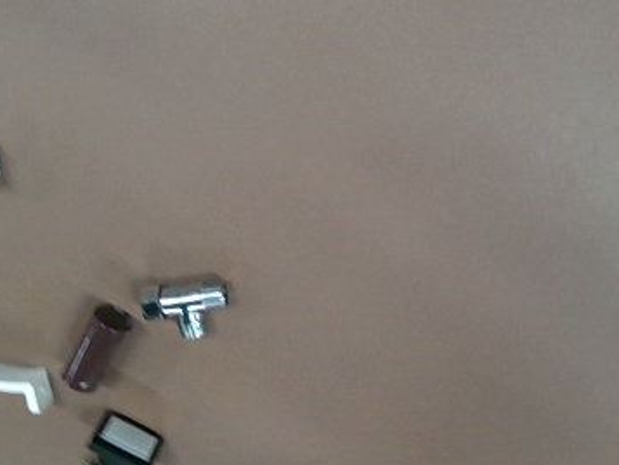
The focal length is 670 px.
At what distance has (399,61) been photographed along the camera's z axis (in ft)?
1.39

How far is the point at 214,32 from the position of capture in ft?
1.40

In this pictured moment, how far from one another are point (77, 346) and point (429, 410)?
26.3 centimetres

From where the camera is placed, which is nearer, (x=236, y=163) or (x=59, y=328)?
(x=236, y=163)

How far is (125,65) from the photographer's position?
1.426 feet

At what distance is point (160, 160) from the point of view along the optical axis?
1.484 ft

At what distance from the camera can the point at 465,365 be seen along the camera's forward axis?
19.10 inches

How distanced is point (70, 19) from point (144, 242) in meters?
0.15

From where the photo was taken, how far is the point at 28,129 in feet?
1.48

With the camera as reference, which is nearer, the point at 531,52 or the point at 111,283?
the point at 531,52

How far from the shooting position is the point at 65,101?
0.44 m

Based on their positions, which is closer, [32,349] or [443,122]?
[443,122]

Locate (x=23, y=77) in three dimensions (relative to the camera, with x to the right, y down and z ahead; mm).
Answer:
(-182, -98, 441)

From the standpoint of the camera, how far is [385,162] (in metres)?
0.44

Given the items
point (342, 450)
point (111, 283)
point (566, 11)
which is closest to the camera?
point (566, 11)

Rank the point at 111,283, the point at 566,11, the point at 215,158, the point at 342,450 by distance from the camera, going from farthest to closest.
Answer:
the point at 342,450
the point at 111,283
the point at 215,158
the point at 566,11

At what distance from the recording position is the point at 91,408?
0.52 metres

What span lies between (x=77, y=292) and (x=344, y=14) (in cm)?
26.6

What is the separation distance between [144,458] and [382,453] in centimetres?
18.1

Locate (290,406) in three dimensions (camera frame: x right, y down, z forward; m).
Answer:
(-0.014, 0.133, 0.505)

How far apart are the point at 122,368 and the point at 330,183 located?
21.2 centimetres

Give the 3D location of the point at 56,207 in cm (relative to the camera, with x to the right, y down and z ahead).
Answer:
(-17.3, -1.6, 46.7)

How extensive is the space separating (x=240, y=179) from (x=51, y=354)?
7.91 inches
